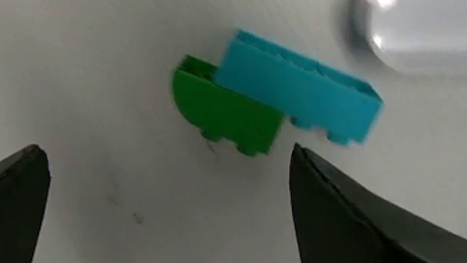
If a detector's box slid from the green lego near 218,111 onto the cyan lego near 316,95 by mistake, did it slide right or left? right
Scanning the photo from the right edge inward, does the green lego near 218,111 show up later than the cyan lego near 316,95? yes
